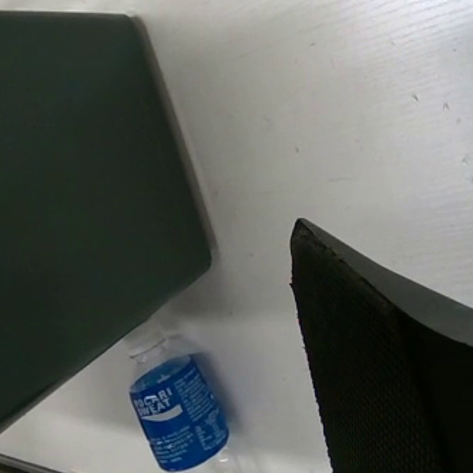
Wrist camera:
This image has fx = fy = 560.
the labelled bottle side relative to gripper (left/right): right
